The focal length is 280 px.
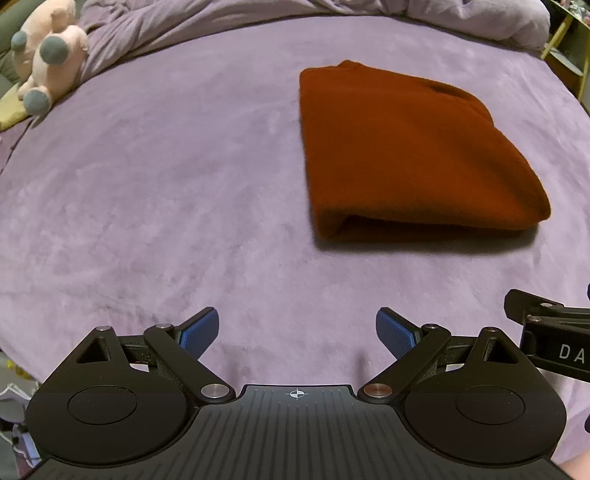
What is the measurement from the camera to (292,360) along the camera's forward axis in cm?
21.5

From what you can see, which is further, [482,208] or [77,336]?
[77,336]

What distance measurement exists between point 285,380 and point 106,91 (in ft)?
2.211

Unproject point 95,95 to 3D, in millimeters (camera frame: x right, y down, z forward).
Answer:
(-477, -357, 456)

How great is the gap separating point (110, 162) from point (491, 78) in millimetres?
671

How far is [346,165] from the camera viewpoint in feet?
0.770

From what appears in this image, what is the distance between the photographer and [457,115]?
227mm

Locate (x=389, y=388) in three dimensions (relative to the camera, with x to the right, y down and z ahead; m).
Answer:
(0.025, 0.038, 0.062)

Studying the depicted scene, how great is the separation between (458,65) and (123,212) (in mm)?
593

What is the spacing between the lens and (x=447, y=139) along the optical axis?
0.223 meters

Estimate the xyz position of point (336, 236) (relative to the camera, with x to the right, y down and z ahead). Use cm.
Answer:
(3.9, -0.6, 24.6)

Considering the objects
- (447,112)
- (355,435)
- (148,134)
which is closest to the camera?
(355,435)

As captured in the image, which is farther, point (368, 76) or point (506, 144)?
point (368, 76)

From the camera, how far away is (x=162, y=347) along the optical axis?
80 millimetres

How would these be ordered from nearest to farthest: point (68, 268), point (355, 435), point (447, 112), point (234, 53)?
point (355, 435), point (447, 112), point (68, 268), point (234, 53)

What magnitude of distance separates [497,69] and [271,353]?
0.625 m

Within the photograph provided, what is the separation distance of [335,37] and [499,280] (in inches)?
19.32

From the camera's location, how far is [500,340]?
0.072 metres

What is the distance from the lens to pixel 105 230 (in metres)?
0.288

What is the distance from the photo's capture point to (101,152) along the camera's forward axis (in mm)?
353

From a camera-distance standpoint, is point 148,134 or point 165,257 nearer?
point 165,257

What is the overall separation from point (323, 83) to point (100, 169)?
349 mm

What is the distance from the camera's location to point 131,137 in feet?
1.162
